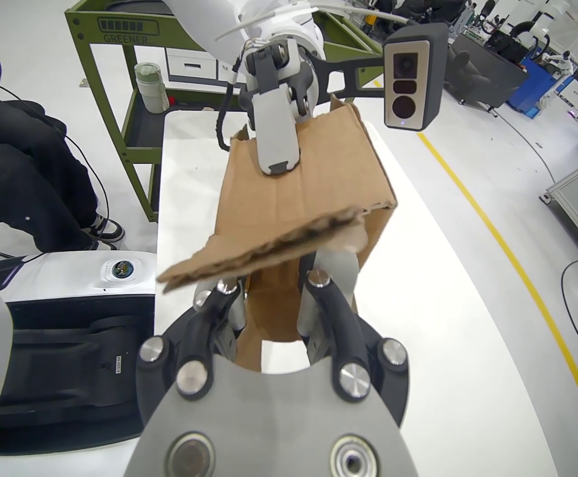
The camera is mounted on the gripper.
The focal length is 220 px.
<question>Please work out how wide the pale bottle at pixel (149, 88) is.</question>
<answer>8.0 cm</answer>
